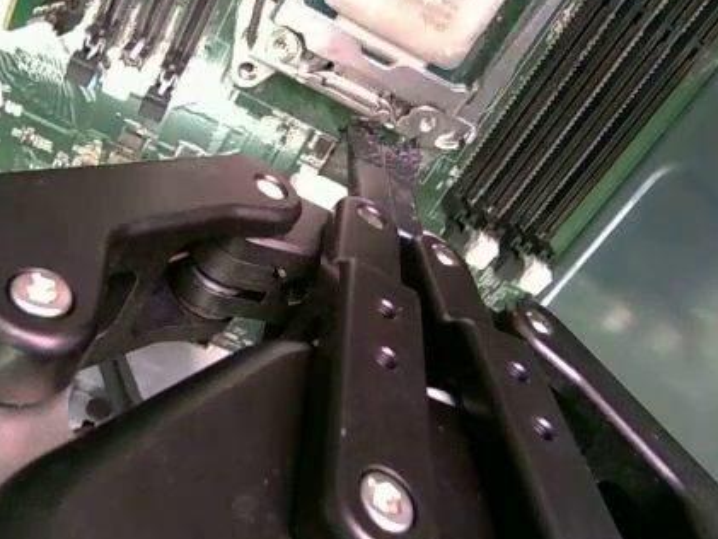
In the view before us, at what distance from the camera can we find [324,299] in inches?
3.84

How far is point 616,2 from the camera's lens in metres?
0.183

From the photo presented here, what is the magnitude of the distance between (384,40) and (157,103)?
62mm

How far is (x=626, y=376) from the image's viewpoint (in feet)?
0.618

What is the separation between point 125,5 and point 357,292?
0.121 m

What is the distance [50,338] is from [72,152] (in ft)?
0.487

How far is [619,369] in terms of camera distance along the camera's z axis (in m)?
0.192

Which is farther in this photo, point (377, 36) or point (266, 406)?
point (377, 36)

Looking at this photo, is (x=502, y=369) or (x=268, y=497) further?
(x=502, y=369)

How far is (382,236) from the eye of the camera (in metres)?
0.123

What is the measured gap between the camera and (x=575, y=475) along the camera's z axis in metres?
0.083

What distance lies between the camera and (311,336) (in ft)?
0.322

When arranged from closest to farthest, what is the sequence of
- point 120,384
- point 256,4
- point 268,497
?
1. point 268,497
2. point 256,4
3. point 120,384

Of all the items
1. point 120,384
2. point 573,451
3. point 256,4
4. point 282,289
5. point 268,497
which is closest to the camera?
point 268,497

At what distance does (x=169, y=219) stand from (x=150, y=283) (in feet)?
0.045

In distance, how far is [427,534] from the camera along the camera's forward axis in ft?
0.210

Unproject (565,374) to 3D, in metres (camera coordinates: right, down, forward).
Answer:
(0.033, 0.017, 0.112)

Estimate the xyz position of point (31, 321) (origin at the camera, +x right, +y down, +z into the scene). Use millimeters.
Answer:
(-32, 5, 65)

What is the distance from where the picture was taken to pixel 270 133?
19.8cm

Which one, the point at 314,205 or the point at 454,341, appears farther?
the point at 314,205

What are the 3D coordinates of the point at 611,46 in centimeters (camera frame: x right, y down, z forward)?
(7.0, -6.2, 18.9)

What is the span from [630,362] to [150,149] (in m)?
0.149
